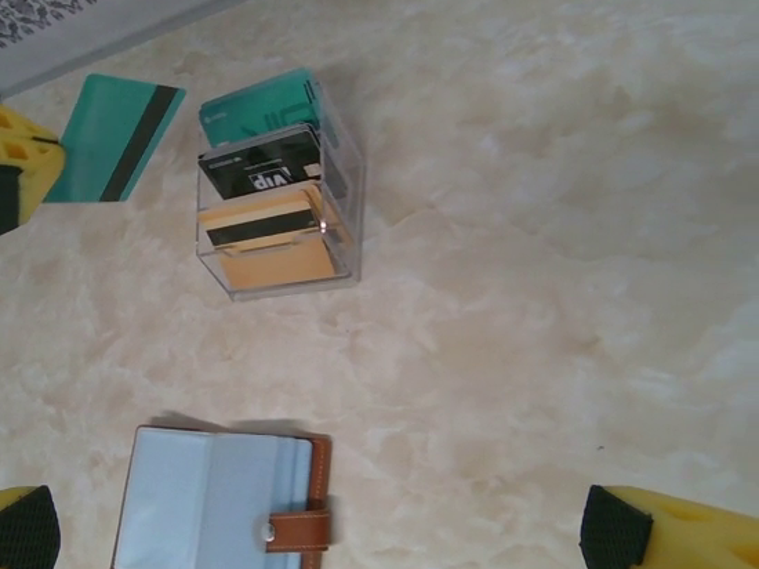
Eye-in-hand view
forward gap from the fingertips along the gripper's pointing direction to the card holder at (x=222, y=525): 6.8 inches.
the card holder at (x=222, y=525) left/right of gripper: Left.
